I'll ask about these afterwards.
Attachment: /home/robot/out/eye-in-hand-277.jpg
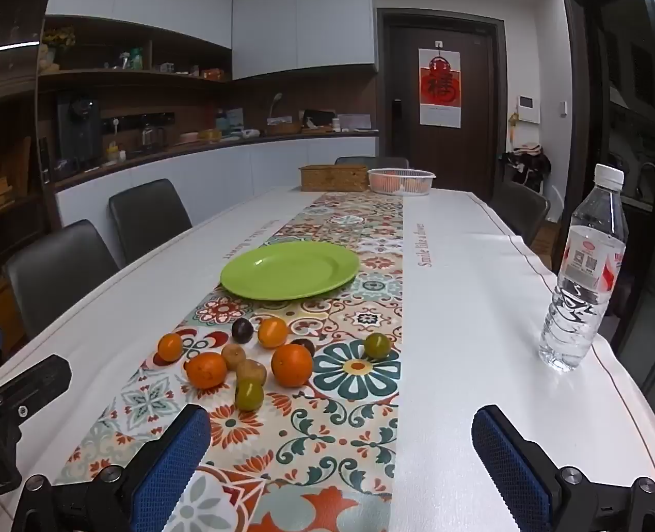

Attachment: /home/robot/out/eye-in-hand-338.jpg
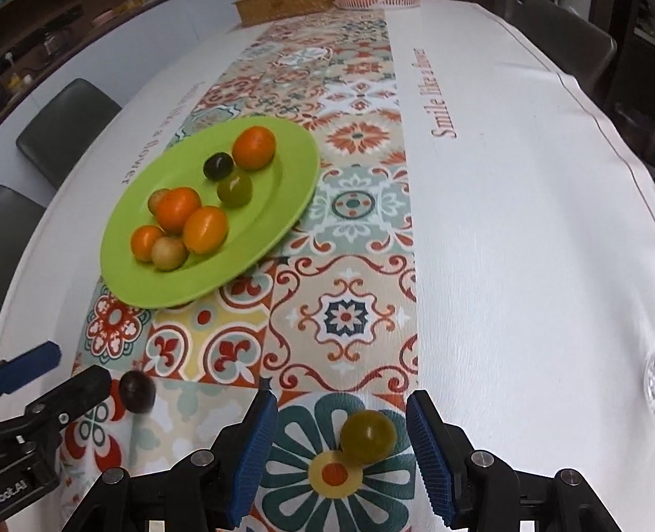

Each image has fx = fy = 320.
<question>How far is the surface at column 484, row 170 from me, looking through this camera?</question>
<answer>23.8 cm</answer>
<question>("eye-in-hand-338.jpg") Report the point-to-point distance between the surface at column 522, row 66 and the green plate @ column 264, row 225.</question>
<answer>47.2 cm</answer>
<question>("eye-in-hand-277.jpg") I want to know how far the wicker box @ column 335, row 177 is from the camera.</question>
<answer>120.6 cm</answer>
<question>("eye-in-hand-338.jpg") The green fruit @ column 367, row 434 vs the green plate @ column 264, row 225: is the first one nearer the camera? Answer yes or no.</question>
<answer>yes</answer>
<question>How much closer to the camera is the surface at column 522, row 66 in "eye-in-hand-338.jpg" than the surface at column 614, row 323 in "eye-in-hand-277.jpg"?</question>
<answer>97.7 cm</answer>
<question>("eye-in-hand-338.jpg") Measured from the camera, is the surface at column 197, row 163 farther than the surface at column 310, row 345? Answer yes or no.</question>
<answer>yes</answer>
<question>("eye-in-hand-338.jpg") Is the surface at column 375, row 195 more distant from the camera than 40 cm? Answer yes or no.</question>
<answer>no</answer>
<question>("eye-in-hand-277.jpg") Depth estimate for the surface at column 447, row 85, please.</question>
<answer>212.1 cm</answer>
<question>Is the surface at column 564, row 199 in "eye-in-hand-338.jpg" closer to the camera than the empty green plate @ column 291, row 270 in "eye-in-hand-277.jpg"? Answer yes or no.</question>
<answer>yes</answer>
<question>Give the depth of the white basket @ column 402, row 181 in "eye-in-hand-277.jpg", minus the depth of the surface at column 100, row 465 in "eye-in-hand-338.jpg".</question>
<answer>94.4 cm</answer>
